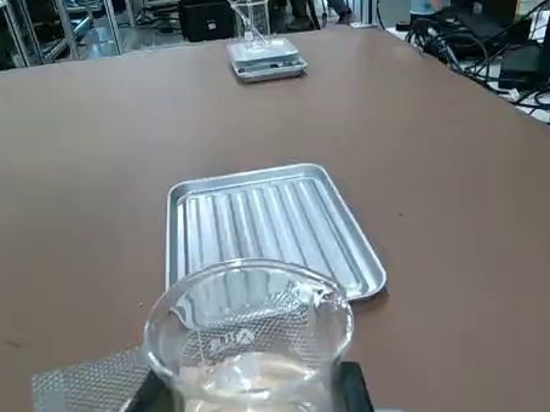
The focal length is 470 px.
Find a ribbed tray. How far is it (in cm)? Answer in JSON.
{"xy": [285, 213], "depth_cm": 52.9}
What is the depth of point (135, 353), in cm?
37.4
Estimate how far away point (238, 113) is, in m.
0.821
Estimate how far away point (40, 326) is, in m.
0.418
